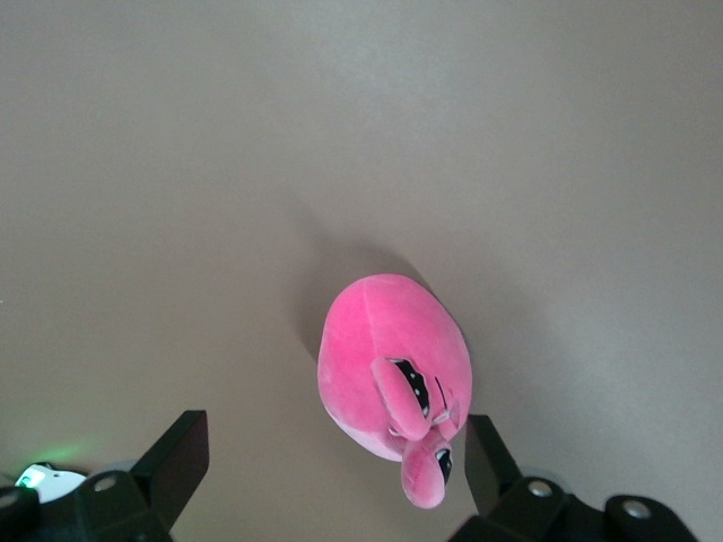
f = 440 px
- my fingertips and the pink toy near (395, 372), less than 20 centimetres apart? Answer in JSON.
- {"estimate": true}
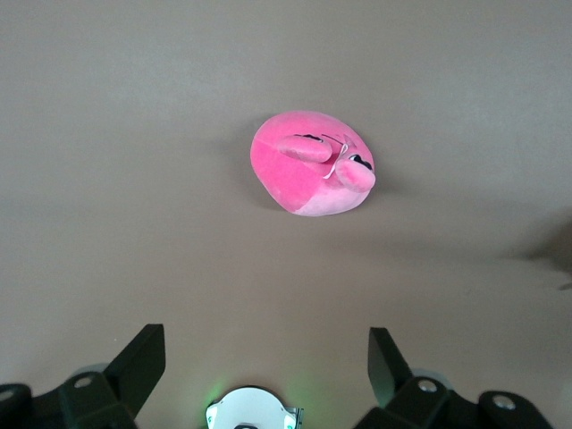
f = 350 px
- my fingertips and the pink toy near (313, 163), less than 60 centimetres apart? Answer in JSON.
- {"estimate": true}
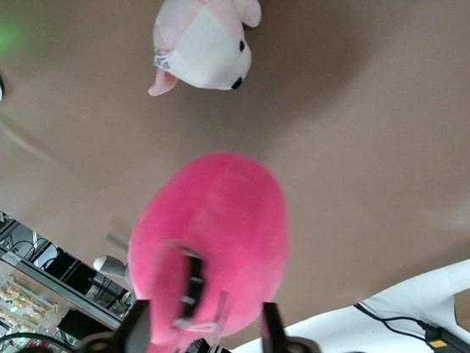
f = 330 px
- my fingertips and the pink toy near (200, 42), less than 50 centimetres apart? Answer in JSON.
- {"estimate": true}
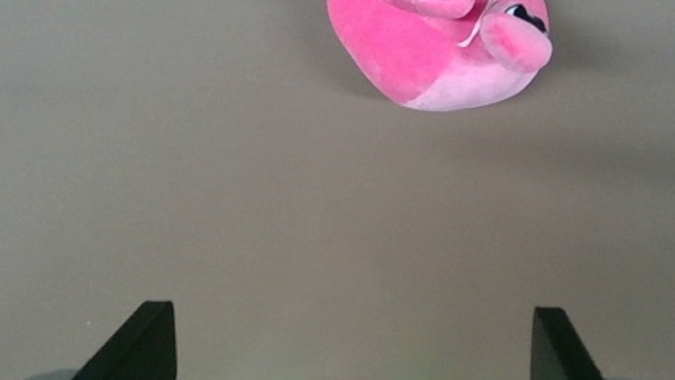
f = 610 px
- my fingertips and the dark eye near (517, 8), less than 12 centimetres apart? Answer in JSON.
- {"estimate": false}
